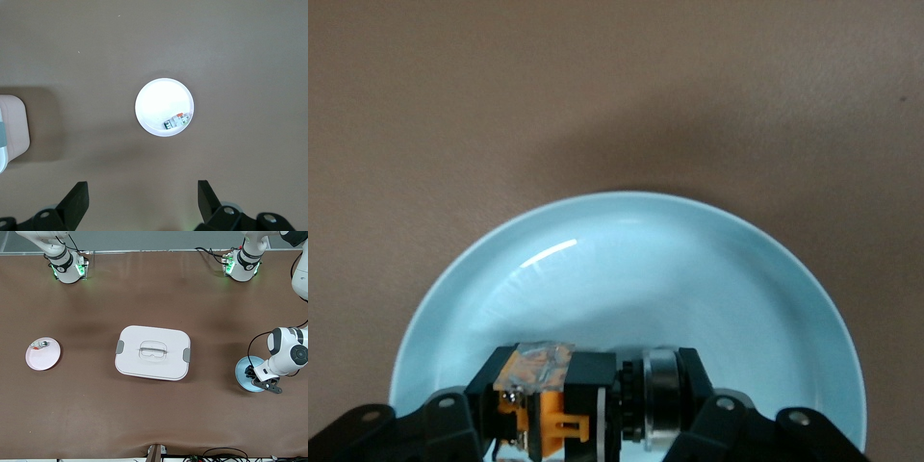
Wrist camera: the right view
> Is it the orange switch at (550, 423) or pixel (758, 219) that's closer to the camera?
the orange switch at (550, 423)
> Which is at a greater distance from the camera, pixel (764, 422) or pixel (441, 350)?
pixel (441, 350)
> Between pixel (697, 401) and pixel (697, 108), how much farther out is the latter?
around 1.2in
